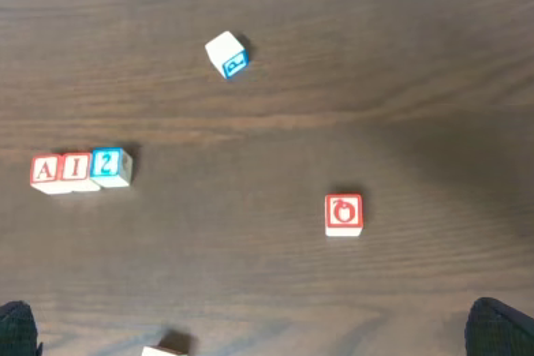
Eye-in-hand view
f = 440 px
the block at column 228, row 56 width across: 3 cm
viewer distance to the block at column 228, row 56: 45 cm
